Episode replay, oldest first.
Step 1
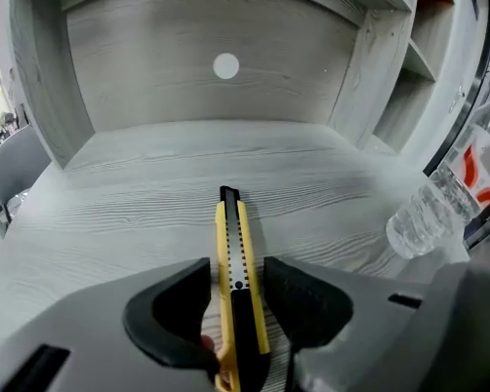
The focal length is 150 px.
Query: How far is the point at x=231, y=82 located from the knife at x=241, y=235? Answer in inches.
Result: 11.6 inches
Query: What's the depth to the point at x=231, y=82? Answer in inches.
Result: 9.8 inches
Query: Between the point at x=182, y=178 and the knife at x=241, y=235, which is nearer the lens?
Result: the knife at x=241, y=235
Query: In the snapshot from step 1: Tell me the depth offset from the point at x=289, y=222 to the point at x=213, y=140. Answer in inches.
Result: 3.5 inches
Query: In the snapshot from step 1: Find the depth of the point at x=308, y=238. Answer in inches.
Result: 5.5 inches
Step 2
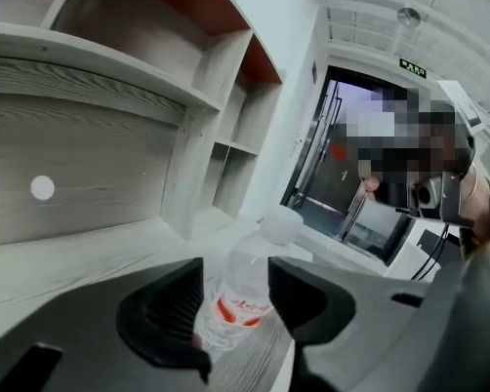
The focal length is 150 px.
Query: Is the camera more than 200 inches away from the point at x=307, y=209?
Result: no
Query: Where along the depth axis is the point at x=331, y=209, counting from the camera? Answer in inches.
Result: 95.9 inches
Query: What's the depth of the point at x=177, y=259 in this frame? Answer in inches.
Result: 12.5 inches
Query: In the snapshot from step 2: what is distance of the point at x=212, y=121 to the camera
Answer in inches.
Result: 11.1 inches
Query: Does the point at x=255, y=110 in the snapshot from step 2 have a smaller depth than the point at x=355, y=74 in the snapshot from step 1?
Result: no
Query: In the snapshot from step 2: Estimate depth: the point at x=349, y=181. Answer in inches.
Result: 89.0 inches
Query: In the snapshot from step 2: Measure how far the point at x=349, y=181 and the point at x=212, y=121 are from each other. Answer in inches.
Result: 107.2 inches
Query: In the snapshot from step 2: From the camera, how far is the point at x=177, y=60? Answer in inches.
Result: 9.6 inches
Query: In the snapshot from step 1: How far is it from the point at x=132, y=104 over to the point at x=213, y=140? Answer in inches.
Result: 7.7 inches
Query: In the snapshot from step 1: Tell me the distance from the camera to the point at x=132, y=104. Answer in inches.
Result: 8.7 inches
